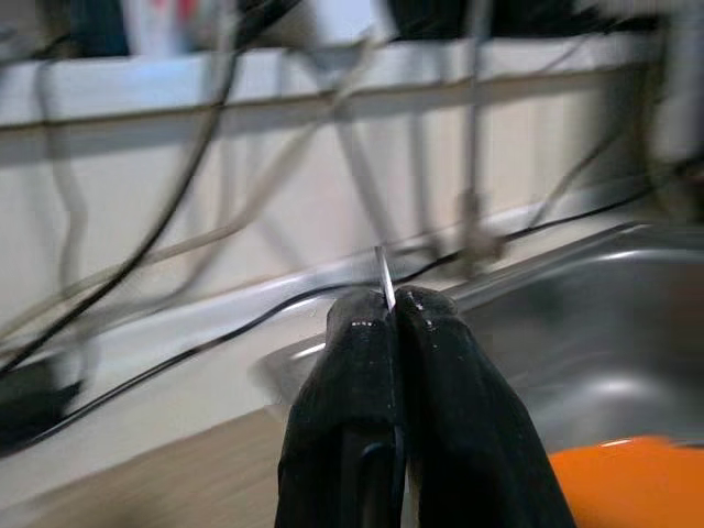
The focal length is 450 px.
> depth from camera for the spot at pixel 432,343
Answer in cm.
Roughly 7.1 cm from the viewpoint.
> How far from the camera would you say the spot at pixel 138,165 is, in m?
0.344 m or so.
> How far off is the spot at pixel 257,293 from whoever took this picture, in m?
Maybe 0.426 m.
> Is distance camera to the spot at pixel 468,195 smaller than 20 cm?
no
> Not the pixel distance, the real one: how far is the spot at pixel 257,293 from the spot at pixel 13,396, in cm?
Looks like 19.7 cm.
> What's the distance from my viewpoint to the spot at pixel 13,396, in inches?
About 11.9 in from the camera.
